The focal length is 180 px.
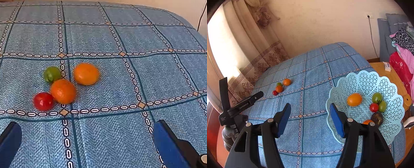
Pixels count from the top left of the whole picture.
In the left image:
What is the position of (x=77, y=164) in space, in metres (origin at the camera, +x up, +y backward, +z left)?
(-0.102, -0.207, 0.031)

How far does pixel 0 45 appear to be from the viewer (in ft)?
1.04

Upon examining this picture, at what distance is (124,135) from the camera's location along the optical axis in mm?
250

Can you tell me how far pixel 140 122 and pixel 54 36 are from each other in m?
0.25

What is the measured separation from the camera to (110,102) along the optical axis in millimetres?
286

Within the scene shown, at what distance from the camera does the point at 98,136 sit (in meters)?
0.24

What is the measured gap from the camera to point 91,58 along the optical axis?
0.35 meters

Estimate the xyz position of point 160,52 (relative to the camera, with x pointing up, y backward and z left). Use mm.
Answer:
(70, -393, -132)

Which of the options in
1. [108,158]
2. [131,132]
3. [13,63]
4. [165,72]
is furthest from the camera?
[165,72]

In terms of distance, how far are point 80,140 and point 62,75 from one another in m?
0.12

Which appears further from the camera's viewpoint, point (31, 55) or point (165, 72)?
point (165, 72)

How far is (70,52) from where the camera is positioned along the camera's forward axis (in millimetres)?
345

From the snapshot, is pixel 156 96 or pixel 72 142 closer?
pixel 72 142

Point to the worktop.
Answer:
(118, 33)

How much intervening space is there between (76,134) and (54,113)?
0.05 metres

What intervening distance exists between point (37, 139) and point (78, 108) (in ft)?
0.26

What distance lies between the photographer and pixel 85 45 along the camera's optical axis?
368mm

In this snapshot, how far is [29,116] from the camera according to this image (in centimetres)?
23.8
